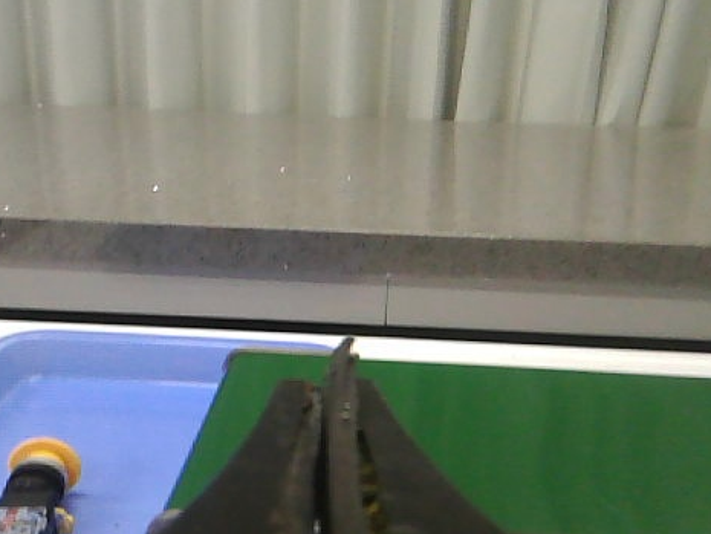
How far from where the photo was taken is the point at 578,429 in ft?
1.274

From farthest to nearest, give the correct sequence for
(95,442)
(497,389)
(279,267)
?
(279,267) → (95,442) → (497,389)

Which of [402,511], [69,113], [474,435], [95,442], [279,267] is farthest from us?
[69,113]

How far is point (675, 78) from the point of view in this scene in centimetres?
121.0

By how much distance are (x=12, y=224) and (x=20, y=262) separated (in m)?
0.035

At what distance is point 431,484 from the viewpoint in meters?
0.085

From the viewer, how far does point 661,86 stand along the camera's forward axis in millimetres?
1208

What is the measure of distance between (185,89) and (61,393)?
0.797 m

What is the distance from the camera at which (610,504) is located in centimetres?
33.1

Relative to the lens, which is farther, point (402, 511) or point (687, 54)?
point (687, 54)

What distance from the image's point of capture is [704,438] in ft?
1.263

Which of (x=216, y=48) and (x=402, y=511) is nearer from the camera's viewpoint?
(x=402, y=511)

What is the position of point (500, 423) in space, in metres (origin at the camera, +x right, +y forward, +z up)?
(0.074, 0.390, -0.080)

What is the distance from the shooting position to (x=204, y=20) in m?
1.180

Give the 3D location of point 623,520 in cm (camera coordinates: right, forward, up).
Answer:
(11.1, 32.2, -10.6)

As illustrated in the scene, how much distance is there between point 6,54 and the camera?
118.1 cm

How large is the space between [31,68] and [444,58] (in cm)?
66.8

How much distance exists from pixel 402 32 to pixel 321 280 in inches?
27.34

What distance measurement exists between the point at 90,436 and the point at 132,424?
0.027m

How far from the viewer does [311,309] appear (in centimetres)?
64.1

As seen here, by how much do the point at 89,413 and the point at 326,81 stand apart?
0.838 m

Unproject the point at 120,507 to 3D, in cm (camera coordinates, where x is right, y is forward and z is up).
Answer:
(-13.0, 41.3, -13.2)

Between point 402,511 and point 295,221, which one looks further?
point 295,221
